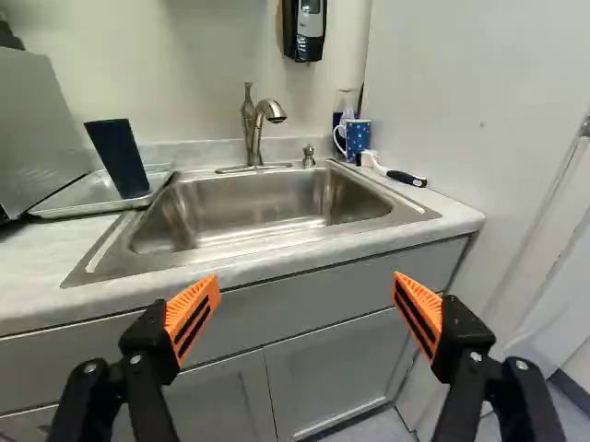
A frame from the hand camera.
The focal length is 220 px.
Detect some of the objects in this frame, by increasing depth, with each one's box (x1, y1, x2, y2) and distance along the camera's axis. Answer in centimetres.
1. gray cabinet: [0, 238, 467, 414]; 36.9 cm
2. gray cabinet: [0, 350, 277, 442]; 43.9 cm
3. dark blue cup: [84, 119, 150, 199]; 49.2 cm
4. gray cabinet: [265, 308, 408, 442]; 53.8 cm
5. metal tray: [28, 164, 174, 219]; 54.8 cm
6. black wall dispenser: [282, 0, 327, 63]; 61.9 cm
7. metal faucet: [241, 83, 287, 166]; 62.7 cm
8. stainless steel sink: [62, 160, 440, 287]; 72.3 cm
9. blue patterned mug: [333, 119, 372, 163]; 74.7 cm
10. clear plastic bottle: [332, 88, 359, 145]; 82.4 cm

